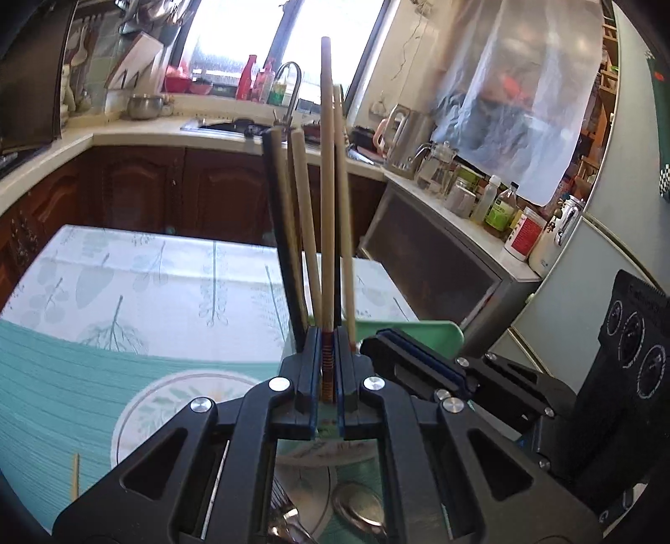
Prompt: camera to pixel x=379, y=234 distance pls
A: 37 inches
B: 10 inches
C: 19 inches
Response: A

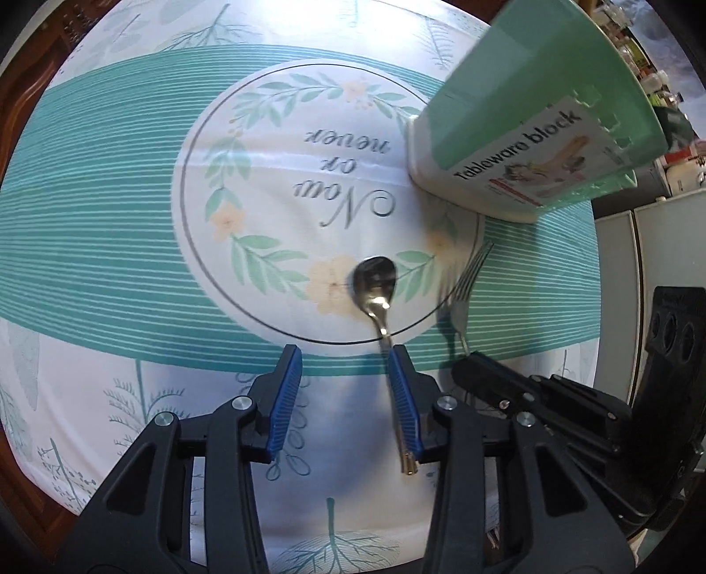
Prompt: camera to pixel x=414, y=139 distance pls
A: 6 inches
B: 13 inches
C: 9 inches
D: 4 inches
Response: A

